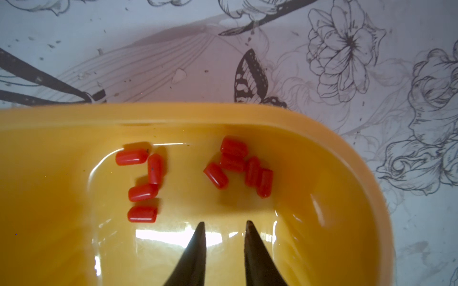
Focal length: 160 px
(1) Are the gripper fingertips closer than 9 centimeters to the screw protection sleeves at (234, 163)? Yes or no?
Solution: Yes
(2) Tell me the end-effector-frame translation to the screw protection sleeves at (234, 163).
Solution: 0.5 centimeters right; 2.7 centimeters up; 2.7 centimeters forward
